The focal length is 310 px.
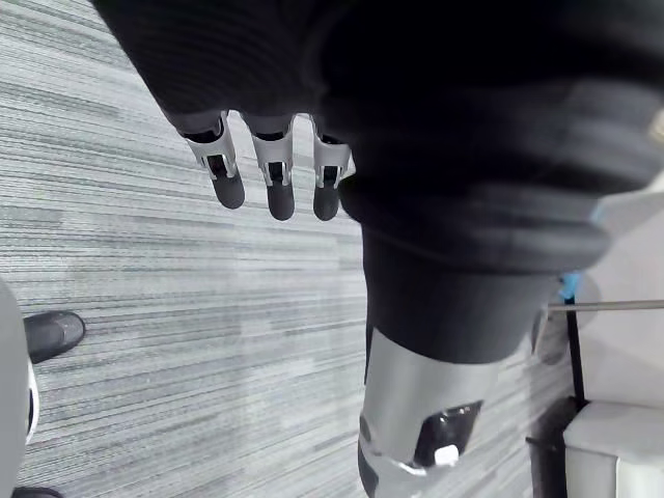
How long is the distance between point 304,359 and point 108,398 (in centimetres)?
35.8

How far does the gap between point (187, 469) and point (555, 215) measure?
69.2 centimetres

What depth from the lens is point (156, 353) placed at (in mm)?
535

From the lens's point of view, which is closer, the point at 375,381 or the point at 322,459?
the point at 375,381

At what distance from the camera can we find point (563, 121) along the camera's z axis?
0.142 feet

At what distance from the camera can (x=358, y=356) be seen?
80.8 centimetres

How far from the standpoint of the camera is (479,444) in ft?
3.79

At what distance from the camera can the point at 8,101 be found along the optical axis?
44.6 cm

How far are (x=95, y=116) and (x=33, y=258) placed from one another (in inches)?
9.66

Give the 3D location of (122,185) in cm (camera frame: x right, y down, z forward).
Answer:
(-36.2, -12.5, 52.4)

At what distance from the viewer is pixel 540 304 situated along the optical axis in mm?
66

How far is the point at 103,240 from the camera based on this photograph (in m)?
0.50

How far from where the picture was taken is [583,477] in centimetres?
126.5

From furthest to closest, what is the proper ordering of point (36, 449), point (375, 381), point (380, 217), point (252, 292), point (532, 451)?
point (532, 451), point (252, 292), point (36, 449), point (375, 381), point (380, 217)

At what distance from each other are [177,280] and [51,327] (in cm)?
18.0

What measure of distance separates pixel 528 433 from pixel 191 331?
1.58 metres

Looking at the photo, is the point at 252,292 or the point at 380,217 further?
the point at 252,292

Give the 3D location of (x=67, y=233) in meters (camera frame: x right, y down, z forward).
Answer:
(-0.416, -0.039, 0.478)

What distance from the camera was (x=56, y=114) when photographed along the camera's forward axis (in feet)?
1.57

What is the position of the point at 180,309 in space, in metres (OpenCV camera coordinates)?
(-0.285, 0.091, 0.561)

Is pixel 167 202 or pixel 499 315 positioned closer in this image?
pixel 499 315

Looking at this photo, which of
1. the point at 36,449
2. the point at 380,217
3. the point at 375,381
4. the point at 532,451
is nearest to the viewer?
the point at 380,217

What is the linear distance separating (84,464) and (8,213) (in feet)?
1.27
